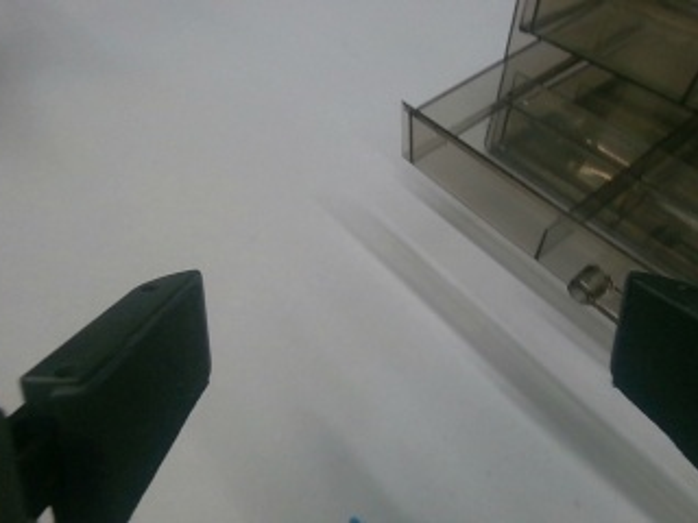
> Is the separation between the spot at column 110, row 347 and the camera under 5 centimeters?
nope
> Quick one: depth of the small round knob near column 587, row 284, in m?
0.150
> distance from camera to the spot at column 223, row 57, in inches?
13.7
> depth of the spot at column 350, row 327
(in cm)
20.2
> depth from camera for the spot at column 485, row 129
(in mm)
224
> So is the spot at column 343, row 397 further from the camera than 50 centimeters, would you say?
nope
